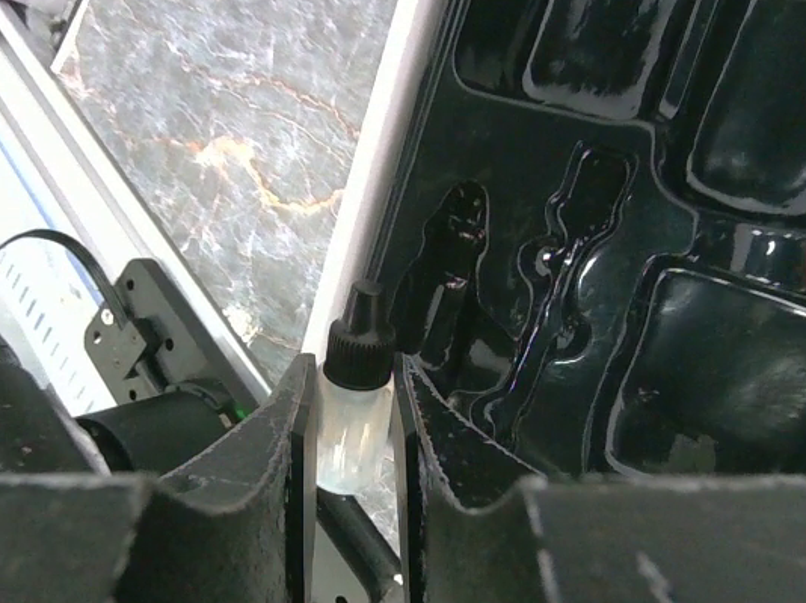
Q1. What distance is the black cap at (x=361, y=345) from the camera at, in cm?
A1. 13.3 cm.

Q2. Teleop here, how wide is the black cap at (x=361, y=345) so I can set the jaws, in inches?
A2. 0.6 in.

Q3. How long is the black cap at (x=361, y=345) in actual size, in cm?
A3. 2.5 cm.

